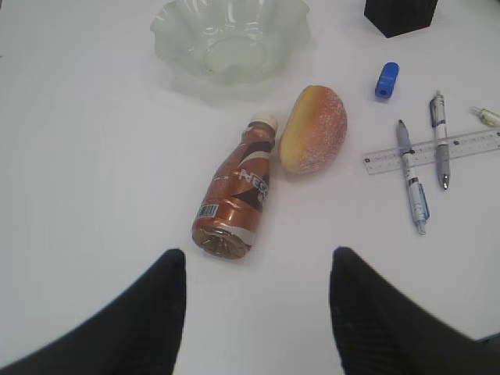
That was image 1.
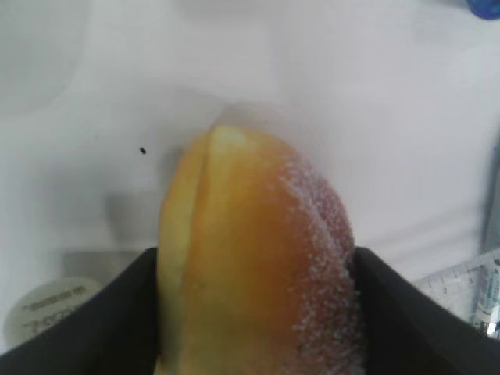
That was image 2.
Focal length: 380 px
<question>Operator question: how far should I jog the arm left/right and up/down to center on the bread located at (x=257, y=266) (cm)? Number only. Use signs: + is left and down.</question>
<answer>[+0.1, -2.5]</answer>
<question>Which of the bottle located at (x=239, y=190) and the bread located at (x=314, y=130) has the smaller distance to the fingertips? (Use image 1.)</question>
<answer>bottle</answer>
